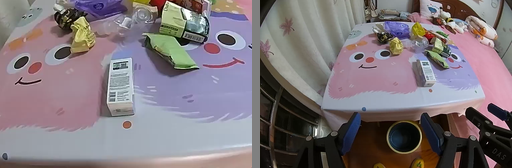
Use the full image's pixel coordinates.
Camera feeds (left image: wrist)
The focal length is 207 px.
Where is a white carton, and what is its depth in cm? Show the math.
Pixel: (120, 86)
Edge pixels: (106, 87), (133, 86)
Size in the image = √((133 - 106)² + (87 - 86)²) = 27 px
Actual size ≈ 4.0 cm
Distance = focal length · actual size / size in the image = 207 · 4.0 / 27 = 30.7 cm
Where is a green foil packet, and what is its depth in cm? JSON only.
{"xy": [169, 52], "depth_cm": 32.9}
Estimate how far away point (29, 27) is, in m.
0.508
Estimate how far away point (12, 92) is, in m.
0.365
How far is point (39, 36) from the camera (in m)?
0.465
